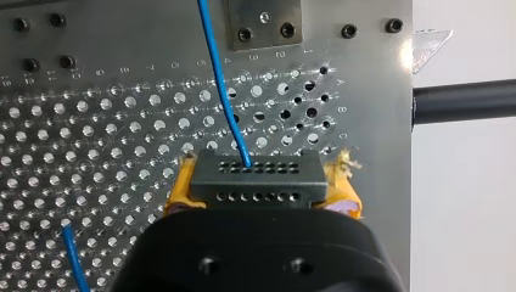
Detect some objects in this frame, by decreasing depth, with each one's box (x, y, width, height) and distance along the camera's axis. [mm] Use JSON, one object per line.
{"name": "black tube", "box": [414, 80, 102, 44], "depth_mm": 289}
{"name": "black bolt", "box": [23, 58, 17, 15], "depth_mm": 286}
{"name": "black bolt", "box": [60, 56, 17, 13], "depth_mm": 283}
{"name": "black bolt", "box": [13, 18, 17, 14], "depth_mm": 279}
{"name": "black bolt", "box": [50, 13, 17, 14], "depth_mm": 275}
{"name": "clear plastic piece", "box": [413, 29, 41, 45], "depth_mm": 271}
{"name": "black bolt", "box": [239, 28, 14, 15], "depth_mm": 262}
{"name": "metal bracket", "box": [226, 0, 77, 51], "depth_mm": 260}
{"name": "black bolt", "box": [341, 24, 17, 15], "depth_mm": 258}
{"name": "black bolt", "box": [280, 22, 16, 17], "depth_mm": 257}
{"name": "black bolt", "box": [386, 18, 18, 16], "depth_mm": 254}
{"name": "metal bracket", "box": [190, 150, 137, 59], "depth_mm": 114}

